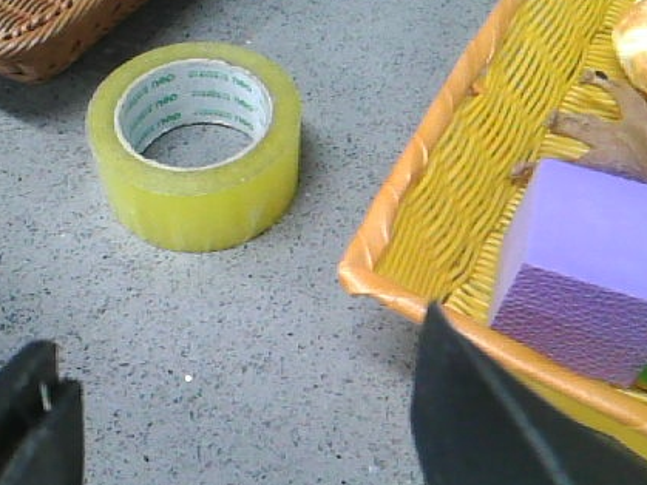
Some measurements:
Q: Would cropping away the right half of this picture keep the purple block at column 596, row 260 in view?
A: No
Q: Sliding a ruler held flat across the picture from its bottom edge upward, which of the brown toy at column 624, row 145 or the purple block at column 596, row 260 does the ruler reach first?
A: The purple block
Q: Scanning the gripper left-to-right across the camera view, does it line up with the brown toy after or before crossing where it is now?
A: After
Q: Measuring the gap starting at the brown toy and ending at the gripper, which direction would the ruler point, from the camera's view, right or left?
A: Left
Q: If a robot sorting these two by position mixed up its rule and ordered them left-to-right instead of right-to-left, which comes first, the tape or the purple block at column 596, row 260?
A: The tape
